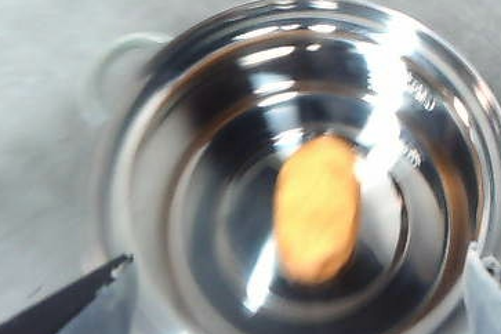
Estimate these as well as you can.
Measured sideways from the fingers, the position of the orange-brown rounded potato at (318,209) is 0.004 meters to the right.
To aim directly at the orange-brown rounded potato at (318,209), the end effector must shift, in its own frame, down.
